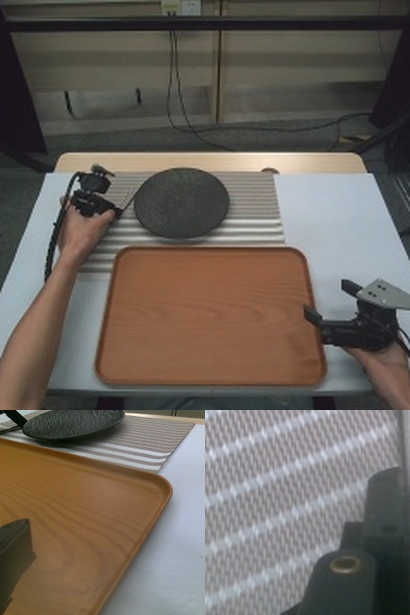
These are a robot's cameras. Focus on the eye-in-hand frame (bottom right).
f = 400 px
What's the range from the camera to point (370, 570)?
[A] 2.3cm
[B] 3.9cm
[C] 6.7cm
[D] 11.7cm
C
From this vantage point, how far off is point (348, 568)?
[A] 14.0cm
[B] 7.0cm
B
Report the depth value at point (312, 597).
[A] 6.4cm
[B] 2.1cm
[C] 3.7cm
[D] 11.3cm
A
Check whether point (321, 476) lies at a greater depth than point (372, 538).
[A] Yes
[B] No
A
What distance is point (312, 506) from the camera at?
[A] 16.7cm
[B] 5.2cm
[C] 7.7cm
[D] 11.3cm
D
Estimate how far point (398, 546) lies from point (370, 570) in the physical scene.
0.8cm
